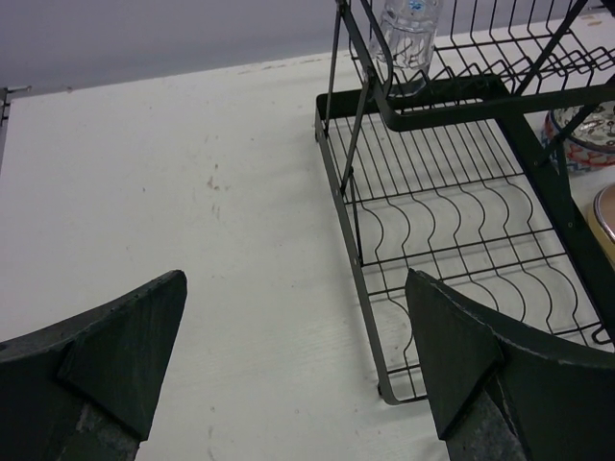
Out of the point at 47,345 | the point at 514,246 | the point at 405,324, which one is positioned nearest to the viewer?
the point at 47,345

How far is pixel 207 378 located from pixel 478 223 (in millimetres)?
398

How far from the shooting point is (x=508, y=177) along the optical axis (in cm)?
53.9

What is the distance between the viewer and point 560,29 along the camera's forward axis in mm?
420

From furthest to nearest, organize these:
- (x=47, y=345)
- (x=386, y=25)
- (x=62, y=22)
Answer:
(x=62, y=22)
(x=386, y=25)
(x=47, y=345)

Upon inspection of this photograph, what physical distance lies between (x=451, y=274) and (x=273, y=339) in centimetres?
23.6

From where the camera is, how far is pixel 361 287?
1.398ft

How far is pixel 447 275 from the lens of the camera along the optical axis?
1.555ft

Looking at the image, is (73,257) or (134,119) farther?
(134,119)

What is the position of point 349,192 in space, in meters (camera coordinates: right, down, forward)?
(0.050, -0.057, 0.524)

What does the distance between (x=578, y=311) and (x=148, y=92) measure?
70.5 cm

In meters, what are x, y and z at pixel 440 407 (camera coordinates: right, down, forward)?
(0.039, 0.053, 0.113)

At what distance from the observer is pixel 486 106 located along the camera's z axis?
0.937ft

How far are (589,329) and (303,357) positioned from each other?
34.7 centimetres

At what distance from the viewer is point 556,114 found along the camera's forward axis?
0.531 meters

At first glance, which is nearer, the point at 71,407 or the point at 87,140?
the point at 71,407

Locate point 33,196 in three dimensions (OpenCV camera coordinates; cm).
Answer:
(-40.0, -5.3, 52.9)

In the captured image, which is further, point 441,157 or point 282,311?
point 441,157

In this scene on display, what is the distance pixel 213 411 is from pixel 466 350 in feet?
1.271

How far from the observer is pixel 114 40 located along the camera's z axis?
59.4cm

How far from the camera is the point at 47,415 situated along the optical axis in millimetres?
72

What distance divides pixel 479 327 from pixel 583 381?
0.108ft

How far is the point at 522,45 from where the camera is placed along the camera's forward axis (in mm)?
683
